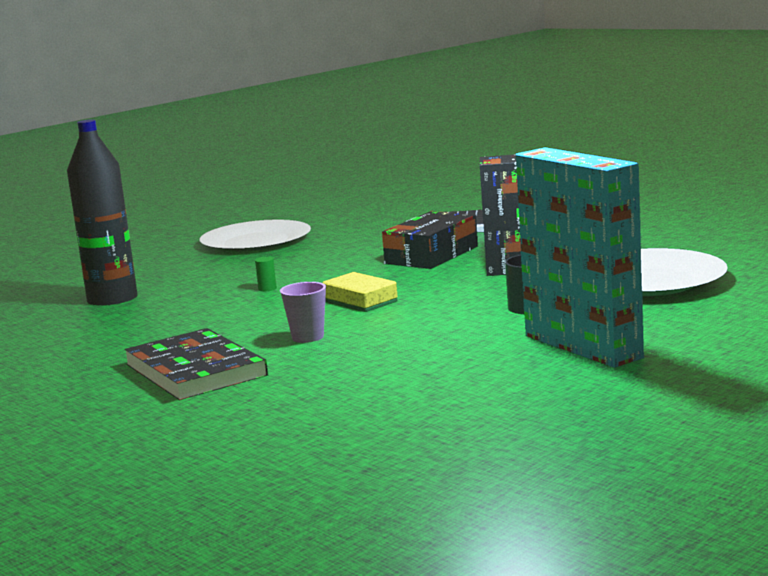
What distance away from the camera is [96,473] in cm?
154.0

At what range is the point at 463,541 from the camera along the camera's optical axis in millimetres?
1301

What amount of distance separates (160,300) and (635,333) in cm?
87.2

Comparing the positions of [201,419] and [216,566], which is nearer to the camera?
[216,566]

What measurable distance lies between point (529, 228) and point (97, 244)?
784 millimetres

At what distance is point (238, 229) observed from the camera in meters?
2.641

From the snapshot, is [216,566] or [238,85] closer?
[216,566]

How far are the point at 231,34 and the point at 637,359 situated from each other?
3.414 m

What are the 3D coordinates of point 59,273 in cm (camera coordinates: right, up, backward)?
(-61.5, 2.8, -246.6)

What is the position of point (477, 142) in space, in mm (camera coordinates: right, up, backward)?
(245, 382, -3420)

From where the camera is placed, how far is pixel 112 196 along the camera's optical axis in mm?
2190

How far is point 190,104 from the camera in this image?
4612mm

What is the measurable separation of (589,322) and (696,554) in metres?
0.560

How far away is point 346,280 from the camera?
212.8 centimetres

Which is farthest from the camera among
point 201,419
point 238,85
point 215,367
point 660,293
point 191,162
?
point 238,85

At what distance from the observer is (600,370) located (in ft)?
5.680

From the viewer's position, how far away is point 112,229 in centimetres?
219.8
